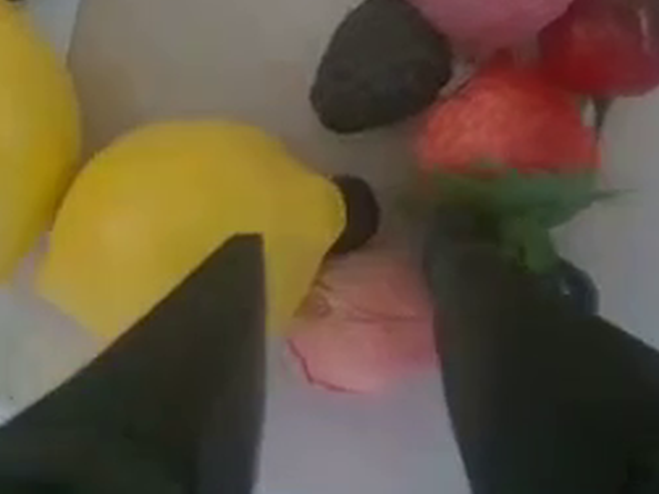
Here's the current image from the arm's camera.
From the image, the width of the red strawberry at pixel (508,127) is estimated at 2.5 cm.
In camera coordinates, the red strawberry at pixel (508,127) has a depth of 13.4 cm.
